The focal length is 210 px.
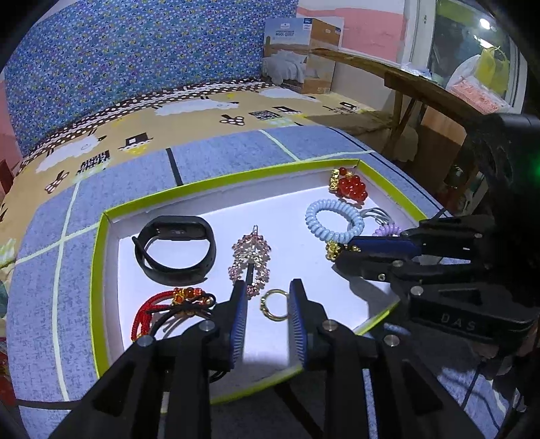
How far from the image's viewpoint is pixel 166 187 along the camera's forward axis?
20.8 centimetres

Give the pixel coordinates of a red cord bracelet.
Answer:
[146, 307]

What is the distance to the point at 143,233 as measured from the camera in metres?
0.14

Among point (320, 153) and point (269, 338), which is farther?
point (320, 153)

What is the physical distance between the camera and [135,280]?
13.2 centimetres

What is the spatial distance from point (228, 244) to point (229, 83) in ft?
4.31

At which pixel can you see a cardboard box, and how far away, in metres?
[300,54], 0.843 metres

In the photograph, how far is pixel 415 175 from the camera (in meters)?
0.98

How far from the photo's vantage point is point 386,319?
0.413 ft

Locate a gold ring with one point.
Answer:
[275, 306]

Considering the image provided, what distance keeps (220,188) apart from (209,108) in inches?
27.08

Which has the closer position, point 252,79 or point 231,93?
point 231,93

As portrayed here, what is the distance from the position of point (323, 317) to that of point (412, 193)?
268 millimetres

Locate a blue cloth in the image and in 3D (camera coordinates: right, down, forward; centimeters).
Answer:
[219,155], at (-6.3, -10.1, 25.8)

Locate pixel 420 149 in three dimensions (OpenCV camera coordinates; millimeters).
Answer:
(895, -480, 896)

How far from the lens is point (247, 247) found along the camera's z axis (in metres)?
0.15

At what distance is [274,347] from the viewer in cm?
11.3

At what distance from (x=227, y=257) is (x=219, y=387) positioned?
0.307ft

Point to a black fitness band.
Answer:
(176, 248)

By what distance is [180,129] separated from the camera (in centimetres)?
51.1

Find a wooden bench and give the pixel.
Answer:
[422,88]

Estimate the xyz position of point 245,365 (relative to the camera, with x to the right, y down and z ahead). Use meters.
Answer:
(-0.013, 0.078, 0.103)

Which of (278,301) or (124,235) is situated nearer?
(278,301)
